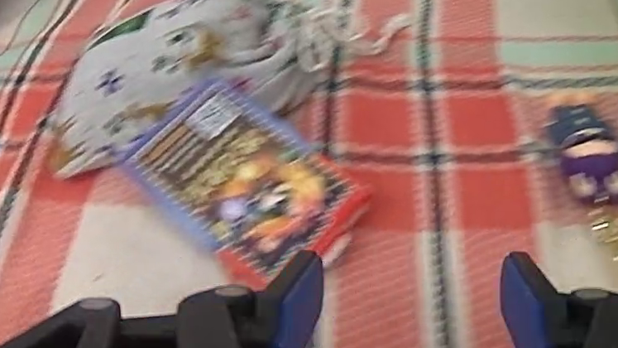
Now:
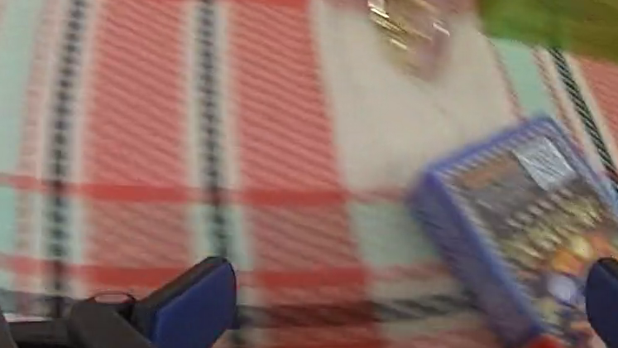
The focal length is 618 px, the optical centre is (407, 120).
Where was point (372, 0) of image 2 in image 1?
[593, 217]
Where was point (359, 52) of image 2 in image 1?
[582, 269]
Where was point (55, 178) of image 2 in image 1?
out of view
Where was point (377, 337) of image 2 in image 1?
out of view
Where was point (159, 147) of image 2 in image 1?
out of view
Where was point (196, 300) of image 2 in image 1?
on the gripper
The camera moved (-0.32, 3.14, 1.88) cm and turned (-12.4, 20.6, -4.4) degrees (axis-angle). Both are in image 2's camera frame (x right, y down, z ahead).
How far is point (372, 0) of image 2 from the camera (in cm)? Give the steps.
Match in image 1: (593, 217)
Lens distortion: too large to triangulate
Depth ≈ 23.3 cm
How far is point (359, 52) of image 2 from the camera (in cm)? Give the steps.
Match in image 1: (582, 269)
Lens distortion: too large to triangulate
Depth ≈ 21.7 cm
